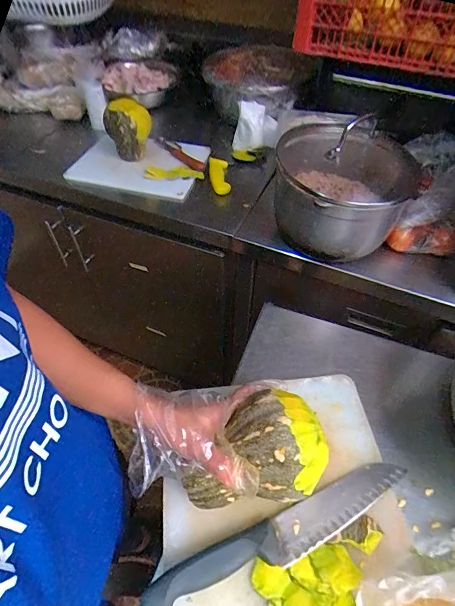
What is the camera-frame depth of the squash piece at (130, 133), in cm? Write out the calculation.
Edge pixels: (127, 96), (127, 161)
Actual size across the line of sight ~ 13.7 cm
Size in pixels = 161 - 96 = 65 px
Focal length ~ 370 px
Distance from the camera = focal length * actual size / size in pixels = 370 * 13.7 / 65 = 78.0 cm
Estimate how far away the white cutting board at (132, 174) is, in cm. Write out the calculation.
Edge pixels: (70, 166), (194, 183)
Actual size across the line of sight ~ 27.5 cm
Size in pixels = sqrt((194 - 70)**2 + (183 - 166)**2) = 125 px
Distance from the camera = focal length * actual size / size in pixels = 370 * 27.5 / 125 = 81.4 cm
